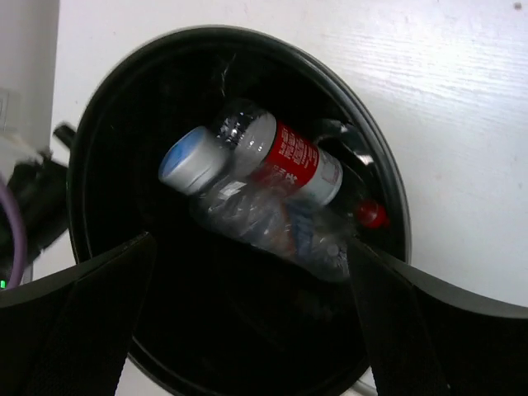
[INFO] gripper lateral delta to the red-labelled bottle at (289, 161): 2.6 centimeters to the right
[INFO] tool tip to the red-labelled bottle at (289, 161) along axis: 11.3 centimeters
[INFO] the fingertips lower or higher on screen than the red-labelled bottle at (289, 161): lower
